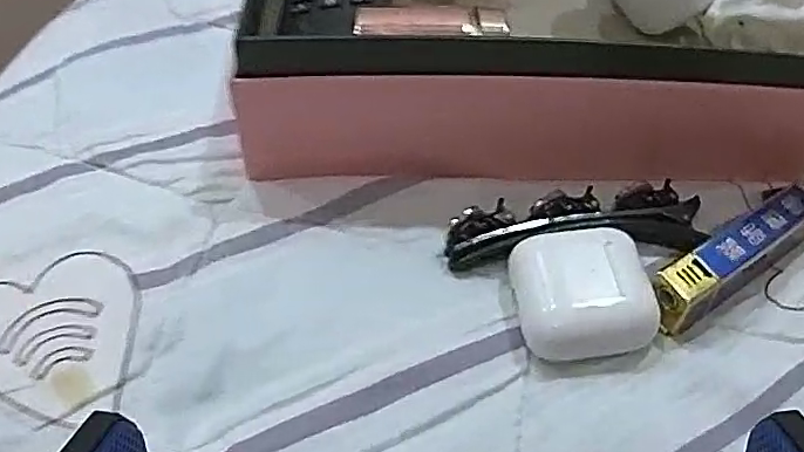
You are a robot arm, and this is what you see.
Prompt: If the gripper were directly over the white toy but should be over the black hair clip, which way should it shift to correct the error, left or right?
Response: Left.

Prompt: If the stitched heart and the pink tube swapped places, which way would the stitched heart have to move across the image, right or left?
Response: Right.

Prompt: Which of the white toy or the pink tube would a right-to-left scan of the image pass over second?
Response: The pink tube.

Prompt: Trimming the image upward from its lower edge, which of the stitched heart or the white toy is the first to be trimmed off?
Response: The stitched heart.

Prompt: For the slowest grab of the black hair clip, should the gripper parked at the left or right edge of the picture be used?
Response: Left.

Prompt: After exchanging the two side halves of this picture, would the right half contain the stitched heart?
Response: Yes.

